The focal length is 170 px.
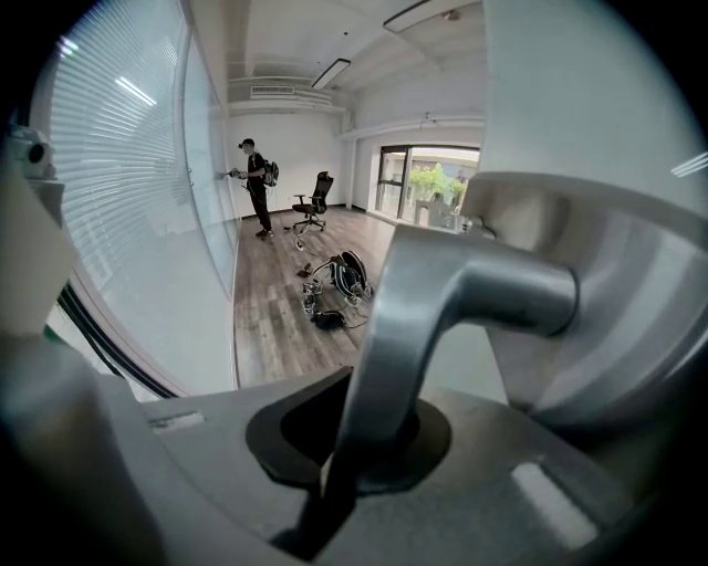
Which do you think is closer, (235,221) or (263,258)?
(263,258)

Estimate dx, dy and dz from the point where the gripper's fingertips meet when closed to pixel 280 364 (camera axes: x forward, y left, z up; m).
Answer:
(0.896, 0.504, -0.484)

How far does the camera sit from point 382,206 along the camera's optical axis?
14.251 feet

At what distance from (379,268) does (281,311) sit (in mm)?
1260

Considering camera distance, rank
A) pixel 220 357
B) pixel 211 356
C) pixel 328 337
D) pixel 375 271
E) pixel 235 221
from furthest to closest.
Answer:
1. pixel 235 221
2. pixel 375 271
3. pixel 328 337
4. pixel 220 357
5. pixel 211 356

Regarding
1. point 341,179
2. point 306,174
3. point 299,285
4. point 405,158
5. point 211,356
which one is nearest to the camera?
point 211,356

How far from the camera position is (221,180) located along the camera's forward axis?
74.87 inches

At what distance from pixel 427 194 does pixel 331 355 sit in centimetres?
349.6

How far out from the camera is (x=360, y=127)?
3.29 meters

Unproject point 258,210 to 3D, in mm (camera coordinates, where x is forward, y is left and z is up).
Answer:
(2543, 1716, 1279)

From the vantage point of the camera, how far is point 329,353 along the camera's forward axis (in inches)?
43.68

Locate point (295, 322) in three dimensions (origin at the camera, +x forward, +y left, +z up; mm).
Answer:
(1310, 499, -314)

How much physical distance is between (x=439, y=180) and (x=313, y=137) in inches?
131.99

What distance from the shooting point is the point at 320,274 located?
1.90 metres

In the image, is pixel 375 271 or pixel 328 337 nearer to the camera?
pixel 328 337

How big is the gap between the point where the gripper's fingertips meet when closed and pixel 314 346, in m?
1.15

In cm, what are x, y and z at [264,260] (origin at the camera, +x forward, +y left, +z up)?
(210.3, 124.9, 32.1)

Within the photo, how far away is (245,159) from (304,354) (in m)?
4.51

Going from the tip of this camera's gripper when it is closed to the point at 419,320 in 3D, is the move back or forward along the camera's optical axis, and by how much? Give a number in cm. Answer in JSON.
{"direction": "back", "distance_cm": 5.2}

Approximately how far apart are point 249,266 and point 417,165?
146.33 inches

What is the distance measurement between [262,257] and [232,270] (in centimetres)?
49.5

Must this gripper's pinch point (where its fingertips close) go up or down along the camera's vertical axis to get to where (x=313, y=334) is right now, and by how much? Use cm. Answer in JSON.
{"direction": "down", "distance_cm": 33.3}

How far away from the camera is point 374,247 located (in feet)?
8.55

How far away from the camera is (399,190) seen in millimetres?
3644

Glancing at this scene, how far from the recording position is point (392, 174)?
12.094 ft

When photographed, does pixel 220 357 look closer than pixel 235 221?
Yes

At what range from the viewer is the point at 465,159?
2198 mm
